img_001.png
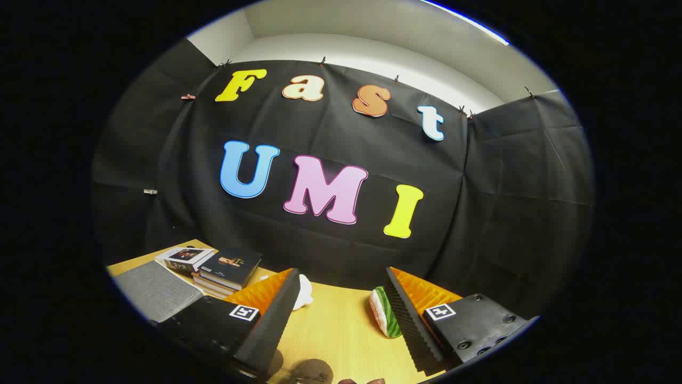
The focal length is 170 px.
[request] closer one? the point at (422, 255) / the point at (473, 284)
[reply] Between the point at (422, 255) and the point at (473, 284), the one that comes first in depth is the point at (473, 284).
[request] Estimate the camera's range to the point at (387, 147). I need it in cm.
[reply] Relative to the camera, the point at (387, 147) sits at a depth of 84.6 centimeters.
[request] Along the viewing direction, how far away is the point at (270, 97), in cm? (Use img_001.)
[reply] The z-distance from the camera to the point at (270, 97) is 74.0 centimeters.
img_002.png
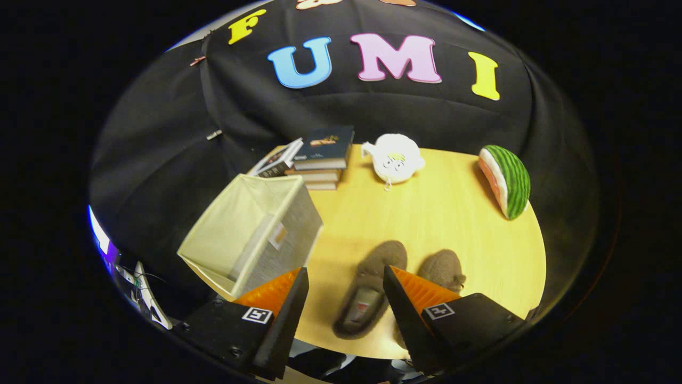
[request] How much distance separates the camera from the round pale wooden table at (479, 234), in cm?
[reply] The range from the camera to the round pale wooden table at (479, 234) is 33.3 centimeters.
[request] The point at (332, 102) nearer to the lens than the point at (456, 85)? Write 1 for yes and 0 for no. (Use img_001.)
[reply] 1
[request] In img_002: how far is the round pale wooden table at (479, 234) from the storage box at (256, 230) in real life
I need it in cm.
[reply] The direct distance between the storage box at (256, 230) and the round pale wooden table at (479, 234) works out to 59.2 centimeters.
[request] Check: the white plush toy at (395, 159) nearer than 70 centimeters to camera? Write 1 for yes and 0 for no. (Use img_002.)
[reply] 1
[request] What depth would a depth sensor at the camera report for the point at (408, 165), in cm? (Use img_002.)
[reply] The photo places the point at (408, 165) at a depth of 47.9 centimeters.
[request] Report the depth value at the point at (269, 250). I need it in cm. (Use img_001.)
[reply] From where the picture was taken, the point at (269, 250) is about 78.6 centimeters away.
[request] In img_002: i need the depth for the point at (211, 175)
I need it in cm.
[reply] The photo places the point at (211, 175) at a depth of 82.3 centimeters.
